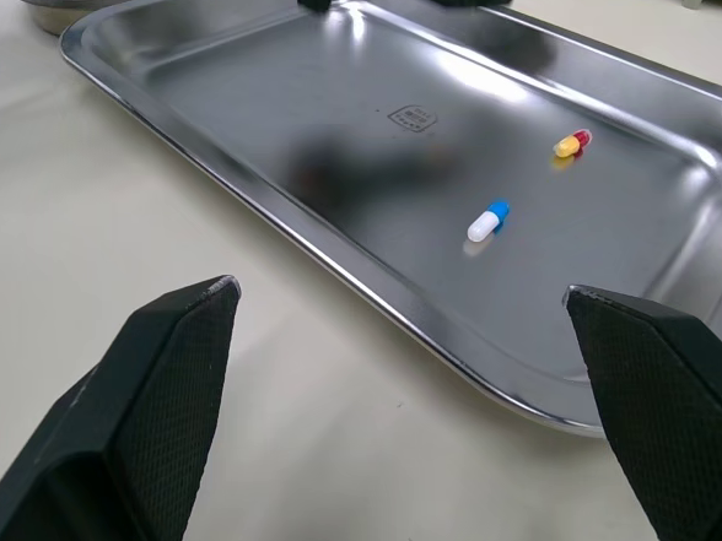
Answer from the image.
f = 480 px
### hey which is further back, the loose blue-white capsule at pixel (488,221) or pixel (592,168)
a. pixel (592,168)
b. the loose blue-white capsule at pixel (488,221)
a

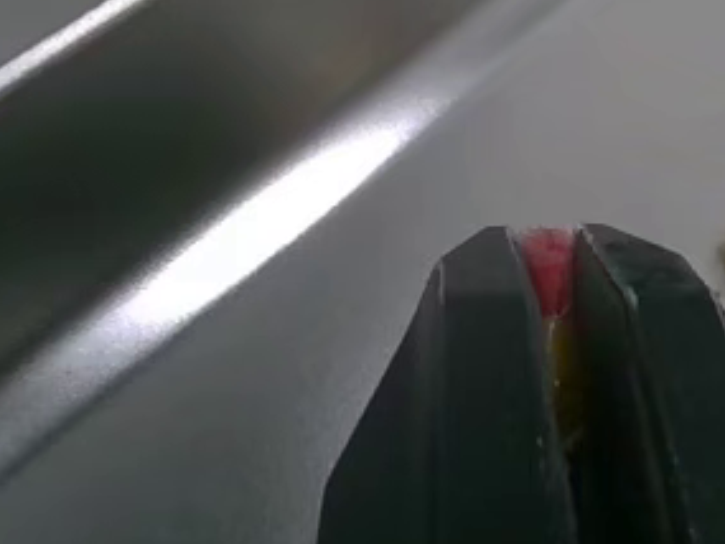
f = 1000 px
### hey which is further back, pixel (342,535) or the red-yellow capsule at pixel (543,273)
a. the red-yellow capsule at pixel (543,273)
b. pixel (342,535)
a

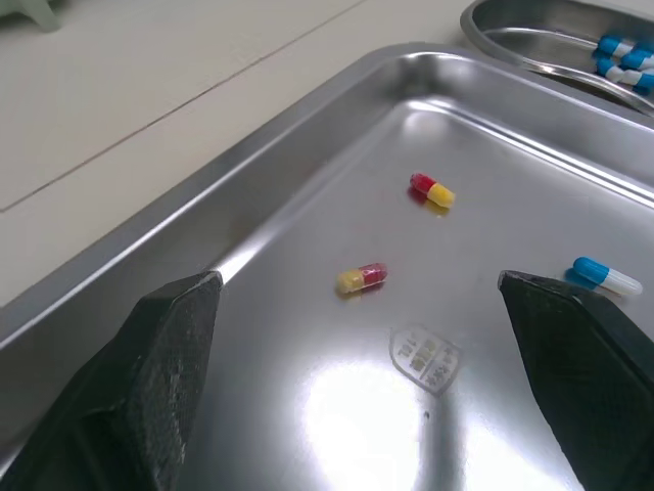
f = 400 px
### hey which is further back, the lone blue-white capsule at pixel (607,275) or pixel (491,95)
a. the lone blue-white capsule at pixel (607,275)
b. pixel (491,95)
b

